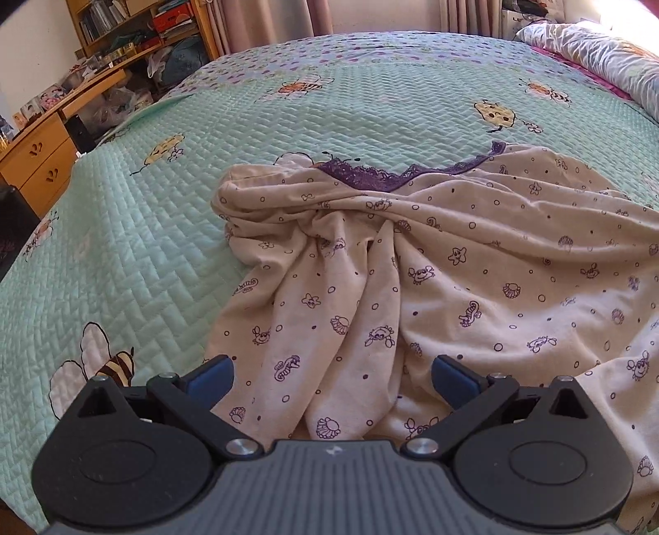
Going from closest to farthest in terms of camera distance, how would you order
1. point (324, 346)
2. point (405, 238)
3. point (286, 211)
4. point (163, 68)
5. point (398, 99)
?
1. point (324, 346)
2. point (405, 238)
3. point (286, 211)
4. point (398, 99)
5. point (163, 68)

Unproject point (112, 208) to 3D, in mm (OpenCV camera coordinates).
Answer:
(-306, -105, 338)

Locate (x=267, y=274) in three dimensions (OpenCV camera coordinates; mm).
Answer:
(-47, -7, 222)

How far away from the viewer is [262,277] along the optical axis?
0.729ft

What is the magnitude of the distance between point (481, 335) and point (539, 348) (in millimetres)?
38

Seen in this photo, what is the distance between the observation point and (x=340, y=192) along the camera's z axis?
9.32 inches

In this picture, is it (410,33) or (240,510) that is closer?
(240,510)

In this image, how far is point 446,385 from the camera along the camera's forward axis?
11.8 centimetres

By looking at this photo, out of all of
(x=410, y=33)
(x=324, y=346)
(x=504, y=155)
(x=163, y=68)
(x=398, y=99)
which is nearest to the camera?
(x=324, y=346)

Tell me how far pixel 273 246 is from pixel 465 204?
16.3cm

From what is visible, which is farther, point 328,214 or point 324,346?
point 328,214

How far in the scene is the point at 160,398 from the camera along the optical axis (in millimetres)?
75

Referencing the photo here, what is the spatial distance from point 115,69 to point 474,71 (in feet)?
5.866

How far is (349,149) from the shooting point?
0.353 meters

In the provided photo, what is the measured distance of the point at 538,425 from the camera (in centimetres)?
5.8

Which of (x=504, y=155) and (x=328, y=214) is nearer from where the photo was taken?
(x=328, y=214)

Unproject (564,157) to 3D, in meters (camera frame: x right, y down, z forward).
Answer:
(0.276, -0.152, 0.267)

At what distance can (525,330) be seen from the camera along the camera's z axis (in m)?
0.163

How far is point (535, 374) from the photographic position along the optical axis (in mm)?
140

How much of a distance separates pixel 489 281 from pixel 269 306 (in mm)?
157

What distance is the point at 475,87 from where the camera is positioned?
0.480 m

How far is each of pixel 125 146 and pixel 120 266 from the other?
0.497 metres
